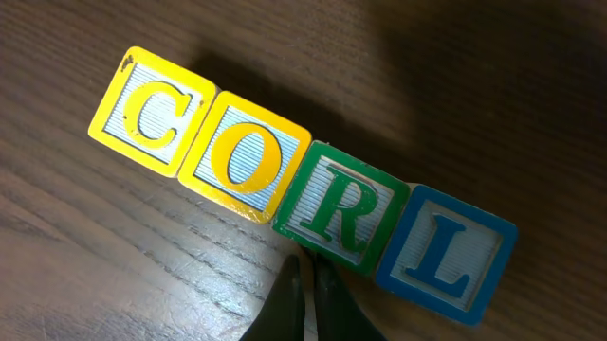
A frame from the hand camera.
To place the cube @ (451,242) at the green block @ (344,200), which direction across the image would it travel, left or right?
left
The gripper's maximum opening is 50 millimeters. Is the green block @ (344,200) too wide to go between the fingers?
No
Is the cube @ (451,242) too wide to fit between the fingers when they open to 70 millimeters?
No
